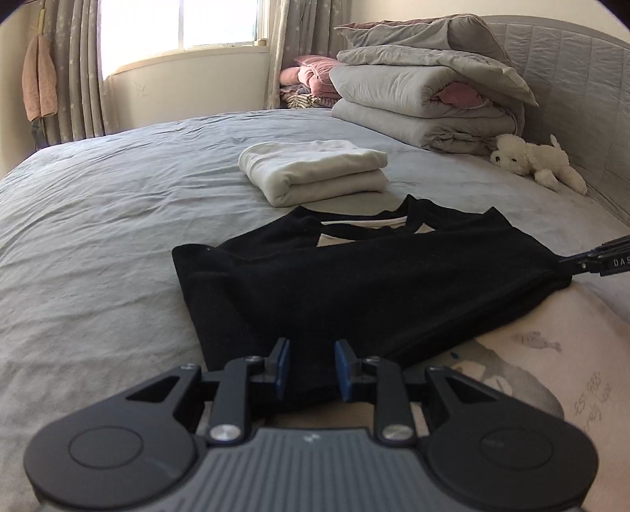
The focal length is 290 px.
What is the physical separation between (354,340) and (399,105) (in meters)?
0.777

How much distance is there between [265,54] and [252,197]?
225.0 cm

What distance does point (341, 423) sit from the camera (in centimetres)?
13.3

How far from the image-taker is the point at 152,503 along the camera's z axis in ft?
0.117

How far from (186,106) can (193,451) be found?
250.1cm

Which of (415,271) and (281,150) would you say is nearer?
(415,271)

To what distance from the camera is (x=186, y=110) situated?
191.1 cm

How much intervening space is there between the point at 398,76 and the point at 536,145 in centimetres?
44.3

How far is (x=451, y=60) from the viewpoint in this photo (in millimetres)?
568

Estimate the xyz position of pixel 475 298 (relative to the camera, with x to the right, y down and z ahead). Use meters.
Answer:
(0.127, 0.016, 0.202)

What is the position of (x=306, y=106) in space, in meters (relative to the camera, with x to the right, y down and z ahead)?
(-0.024, -1.109, 1.676)

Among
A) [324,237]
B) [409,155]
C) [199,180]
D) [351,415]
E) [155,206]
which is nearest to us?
[351,415]

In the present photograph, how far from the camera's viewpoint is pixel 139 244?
10.53 inches

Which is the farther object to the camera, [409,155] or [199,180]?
[409,155]

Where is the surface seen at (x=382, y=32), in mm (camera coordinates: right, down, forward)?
(264, -898, 777)

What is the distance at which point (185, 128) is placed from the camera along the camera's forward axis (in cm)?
91.6

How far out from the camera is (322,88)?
5.001 feet

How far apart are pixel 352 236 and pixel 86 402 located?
0.253 meters

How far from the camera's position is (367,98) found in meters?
0.817

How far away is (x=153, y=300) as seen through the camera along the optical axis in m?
0.205

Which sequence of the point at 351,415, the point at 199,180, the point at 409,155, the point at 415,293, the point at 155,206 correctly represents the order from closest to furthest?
the point at 351,415
the point at 415,293
the point at 155,206
the point at 199,180
the point at 409,155

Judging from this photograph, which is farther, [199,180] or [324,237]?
[199,180]
